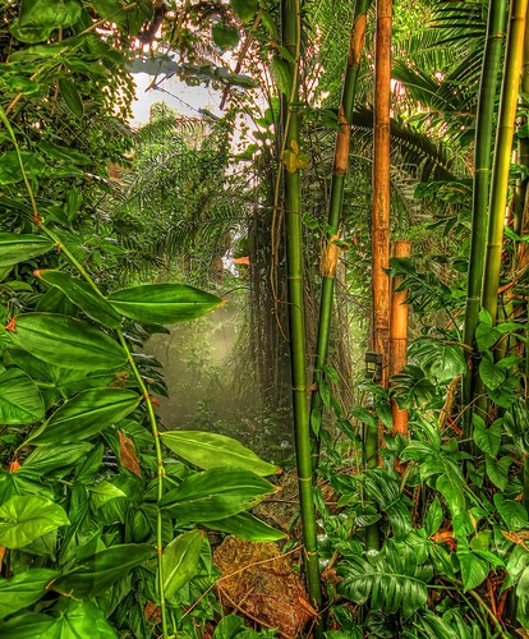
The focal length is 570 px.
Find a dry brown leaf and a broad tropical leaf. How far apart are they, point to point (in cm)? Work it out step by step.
Dry brown leaf: at (128, 454), depth ≈ 139.0 cm
Broad tropical leaf: at (215, 451), depth ≈ 115.6 cm
Offset in the image plane ≈ 23.9 cm
Depth offset = 139.0 − 115.6 = 23.4 cm
Total distance = √(offset in the image plane² + depth offset²) = √(23.9² + 23.4²) = 33.4 cm
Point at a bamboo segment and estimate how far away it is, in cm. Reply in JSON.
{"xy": [399, 338], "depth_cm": 227.3}
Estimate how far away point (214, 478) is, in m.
1.108
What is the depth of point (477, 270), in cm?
194.8
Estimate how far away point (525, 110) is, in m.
2.012
